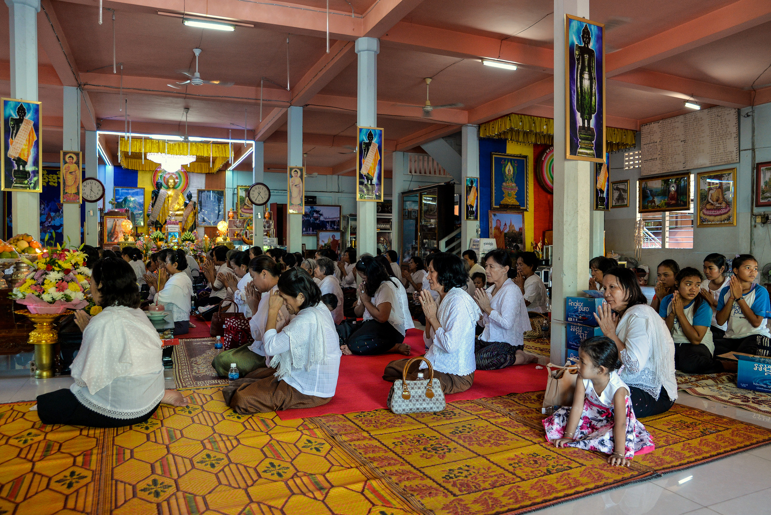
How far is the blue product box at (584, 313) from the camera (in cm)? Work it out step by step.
Edges: (565, 300), (603, 300)
Physical span ≈ 31.3 cm
Apparent span = 603 − 565 = 38 px
Focal length ≈ 540 px
Depth = focal length × physical span ÷ apparent span = 540 × 31.3 ÷ 38 = 444.8 cm
